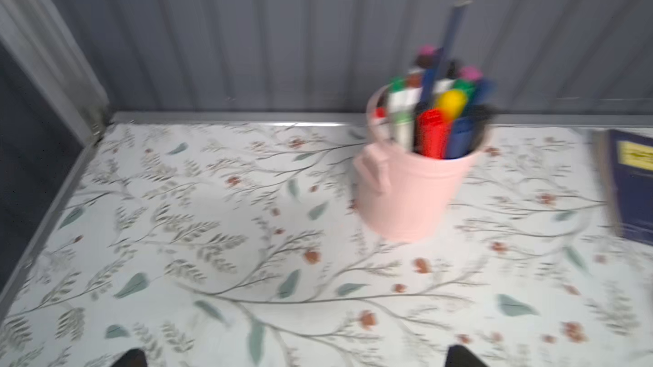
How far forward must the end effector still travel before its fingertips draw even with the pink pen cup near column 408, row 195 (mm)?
161 millimetres.
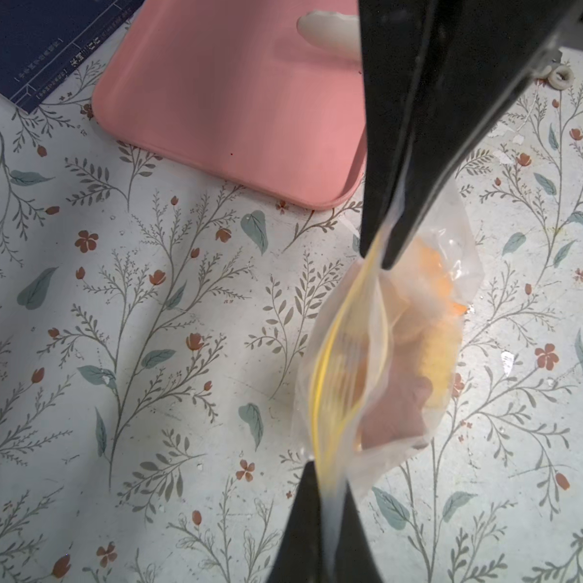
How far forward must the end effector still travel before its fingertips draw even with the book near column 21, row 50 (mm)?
257 millimetres.
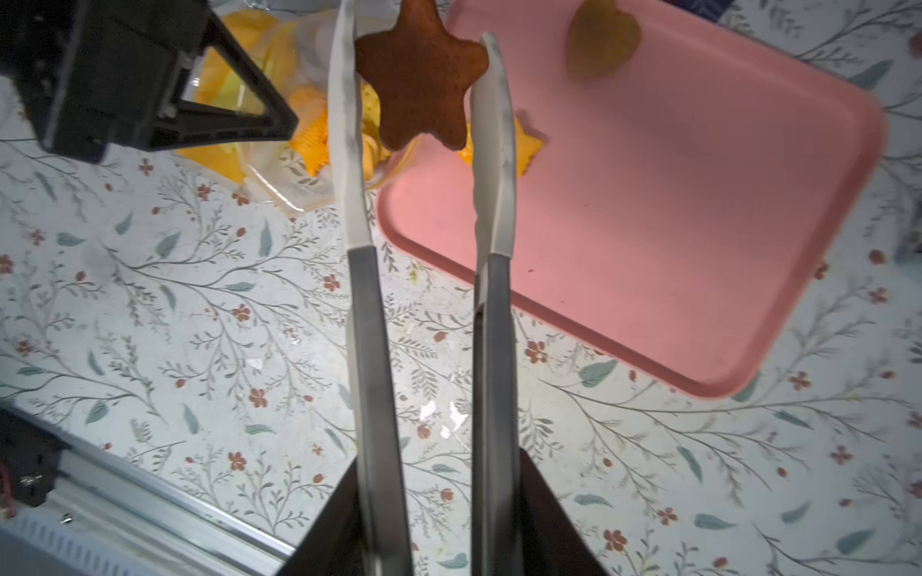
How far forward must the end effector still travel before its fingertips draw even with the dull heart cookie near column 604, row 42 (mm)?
212 millimetres.
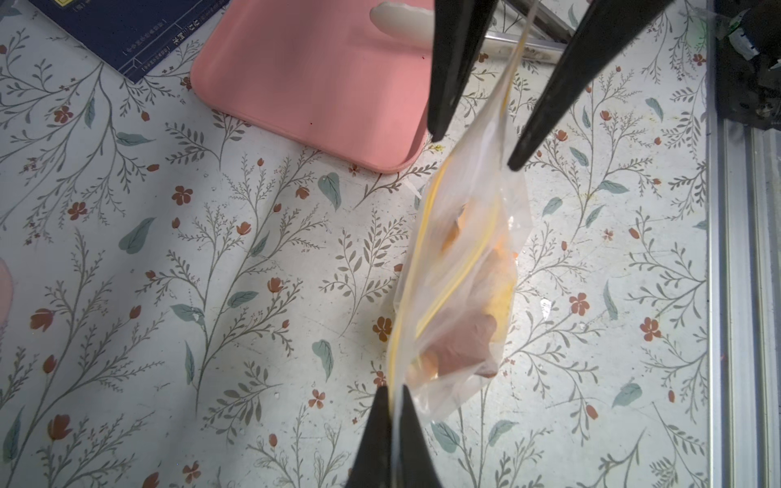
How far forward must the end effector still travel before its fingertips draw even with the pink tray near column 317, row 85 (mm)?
237 millimetres.
